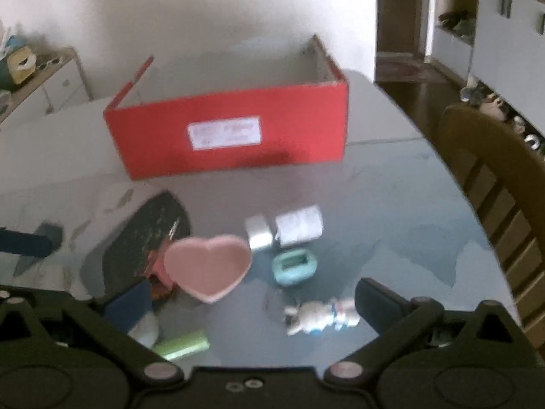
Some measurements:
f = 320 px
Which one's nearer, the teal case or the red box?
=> the teal case
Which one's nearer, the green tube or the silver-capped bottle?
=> the green tube
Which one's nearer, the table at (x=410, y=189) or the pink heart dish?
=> the pink heart dish
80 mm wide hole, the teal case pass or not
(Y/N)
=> Y
